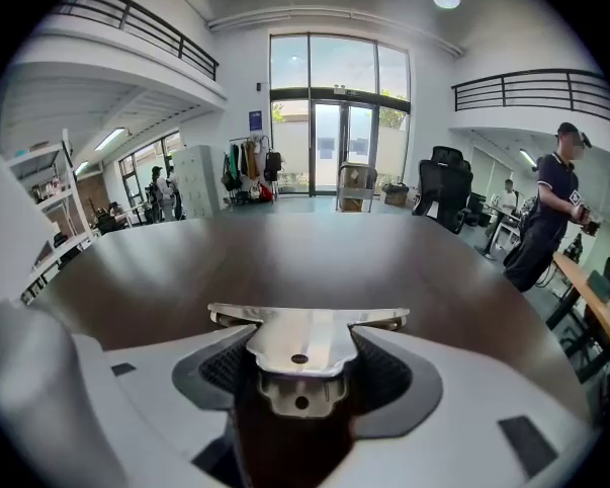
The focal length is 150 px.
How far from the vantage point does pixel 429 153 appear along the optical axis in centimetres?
315.1

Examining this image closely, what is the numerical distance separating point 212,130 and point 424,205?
438.1 cm

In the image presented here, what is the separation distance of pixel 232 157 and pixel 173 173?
78.72 inches

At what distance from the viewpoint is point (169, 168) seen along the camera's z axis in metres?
3.212

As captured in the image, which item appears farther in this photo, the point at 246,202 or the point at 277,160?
the point at 246,202

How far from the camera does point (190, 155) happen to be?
9.001 feet

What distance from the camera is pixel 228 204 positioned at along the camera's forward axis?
146.74 inches

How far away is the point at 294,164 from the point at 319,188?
90.2 centimetres

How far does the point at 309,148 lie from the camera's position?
347.5 cm

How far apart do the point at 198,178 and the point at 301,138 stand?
263.9 cm

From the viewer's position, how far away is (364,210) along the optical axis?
2.100m

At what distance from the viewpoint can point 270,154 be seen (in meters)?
2.945

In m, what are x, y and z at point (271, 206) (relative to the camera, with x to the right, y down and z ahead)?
(-0.764, -0.875, 3.421)

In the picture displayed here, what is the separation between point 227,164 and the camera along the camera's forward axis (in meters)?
3.113

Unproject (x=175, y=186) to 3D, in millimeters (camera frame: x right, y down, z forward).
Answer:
(-3529, -1609, 3320)

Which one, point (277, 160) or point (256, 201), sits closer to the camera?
point (277, 160)
